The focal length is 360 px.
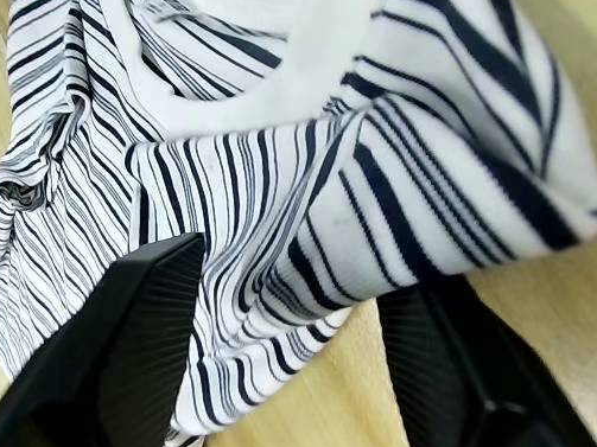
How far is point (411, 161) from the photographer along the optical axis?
68 mm

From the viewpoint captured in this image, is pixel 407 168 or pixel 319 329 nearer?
pixel 407 168

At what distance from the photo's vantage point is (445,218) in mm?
67

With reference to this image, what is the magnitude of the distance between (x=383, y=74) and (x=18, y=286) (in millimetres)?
339

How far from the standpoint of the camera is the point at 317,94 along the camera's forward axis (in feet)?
0.331

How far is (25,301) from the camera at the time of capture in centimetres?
28.6

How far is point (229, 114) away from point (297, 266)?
63 mm

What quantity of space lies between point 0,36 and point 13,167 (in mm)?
118

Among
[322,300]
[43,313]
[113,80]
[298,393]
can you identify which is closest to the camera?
[322,300]

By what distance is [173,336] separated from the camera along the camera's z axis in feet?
0.253

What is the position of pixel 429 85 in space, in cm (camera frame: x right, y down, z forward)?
(2.7, -2.8, 7.4)

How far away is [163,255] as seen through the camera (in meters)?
0.076

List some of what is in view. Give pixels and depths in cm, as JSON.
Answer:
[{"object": "white collar", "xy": [317, 27], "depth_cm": 10.0}]

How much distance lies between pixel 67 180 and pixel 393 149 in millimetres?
214

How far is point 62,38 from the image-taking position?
7.68 inches

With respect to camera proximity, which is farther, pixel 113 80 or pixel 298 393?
pixel 113 80

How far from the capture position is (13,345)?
12.52 inches

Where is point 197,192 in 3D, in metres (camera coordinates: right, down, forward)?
(-0.039, -0.012, 0.138)
